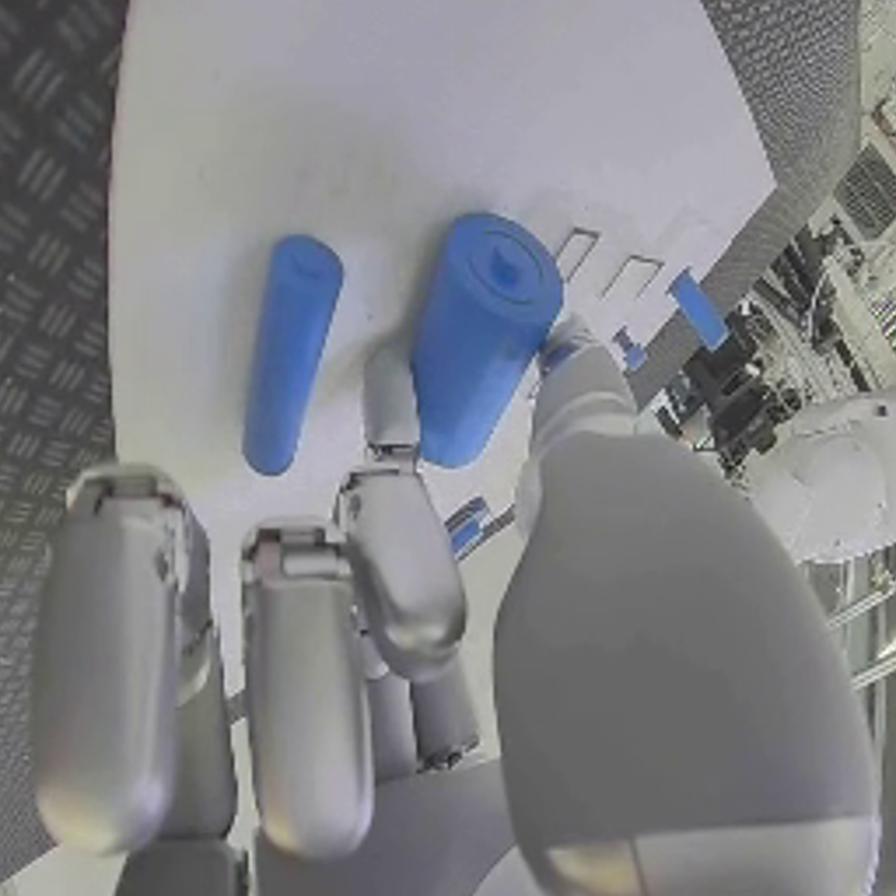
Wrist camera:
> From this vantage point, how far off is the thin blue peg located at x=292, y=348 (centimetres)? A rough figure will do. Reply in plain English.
The thin blue peg located at x=292, y=348 has a depth from the camera of 9 centimetres.
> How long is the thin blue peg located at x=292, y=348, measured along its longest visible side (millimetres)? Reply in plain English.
The estimate for the length of the thin blue peg located at x=292, y=348 is 50 millimetres.
